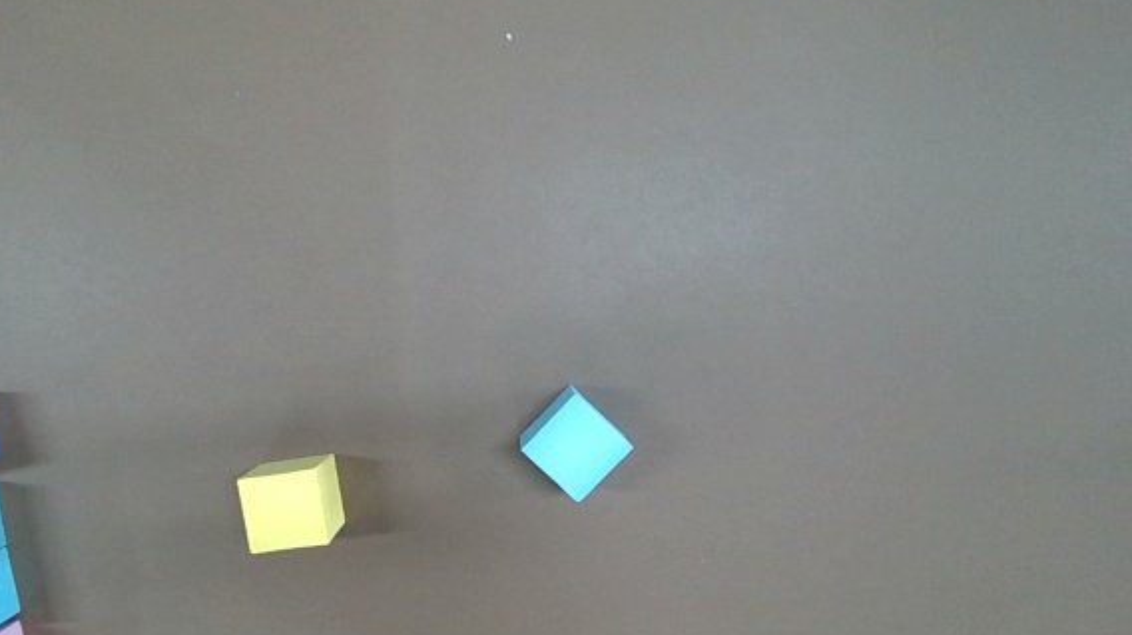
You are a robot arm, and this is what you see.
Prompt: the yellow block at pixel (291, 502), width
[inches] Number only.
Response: 3.0

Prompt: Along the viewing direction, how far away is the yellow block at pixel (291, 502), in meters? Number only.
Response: 0.588

